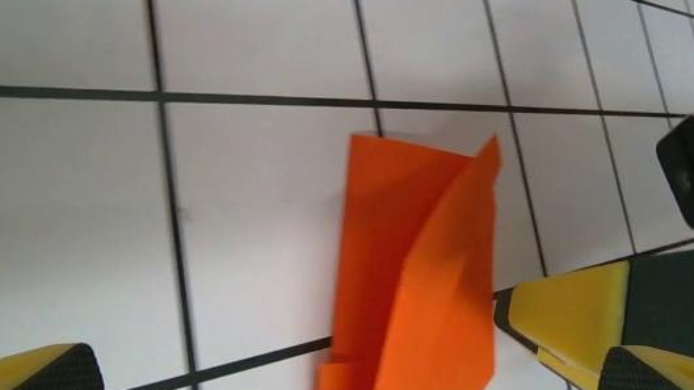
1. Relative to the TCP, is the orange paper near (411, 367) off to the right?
yes
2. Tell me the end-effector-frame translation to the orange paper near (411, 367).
right by 2.6 centimeters; down by 8.8 centimeters; forward by 8.5 centimeters
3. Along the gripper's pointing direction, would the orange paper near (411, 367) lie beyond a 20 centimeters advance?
no
